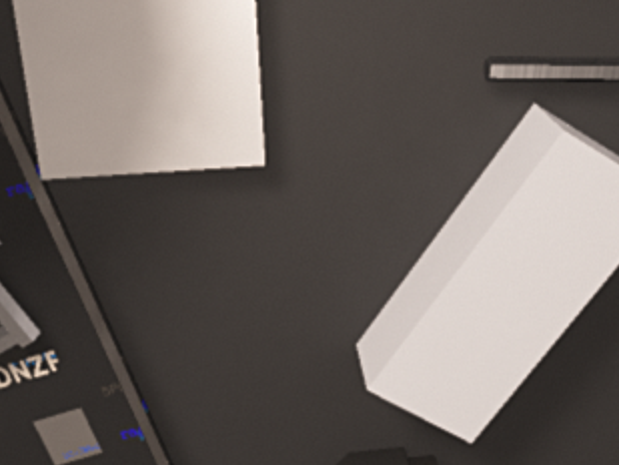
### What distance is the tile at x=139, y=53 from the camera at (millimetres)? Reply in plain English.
Along the camera's viewing axis, the tile at x=139, y=53 is 298 millimeters out.

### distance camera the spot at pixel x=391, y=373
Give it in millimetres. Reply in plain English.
From the lens, the spot at pixel x=391, y=373 is about 333 millimeters away.

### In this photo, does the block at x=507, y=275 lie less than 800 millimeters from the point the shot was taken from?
Yep.

